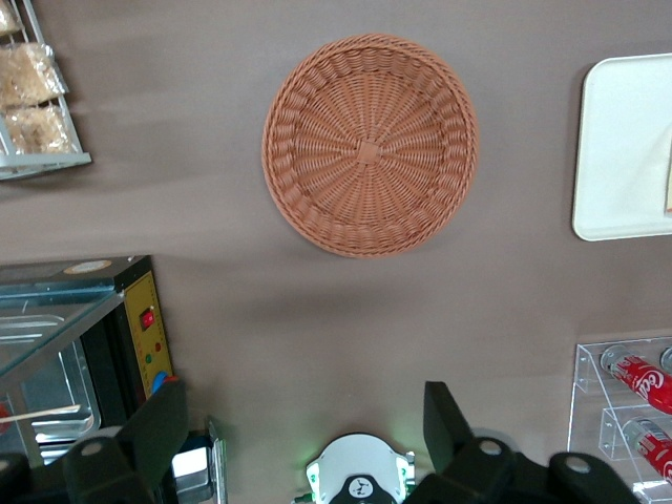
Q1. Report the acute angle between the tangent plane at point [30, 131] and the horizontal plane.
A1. 34°

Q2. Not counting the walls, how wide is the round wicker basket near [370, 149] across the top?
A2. 27.3 cm

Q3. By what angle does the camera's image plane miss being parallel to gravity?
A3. 74°

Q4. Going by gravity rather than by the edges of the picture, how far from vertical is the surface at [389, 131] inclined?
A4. 89°

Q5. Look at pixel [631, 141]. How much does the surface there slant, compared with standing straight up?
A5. 90°

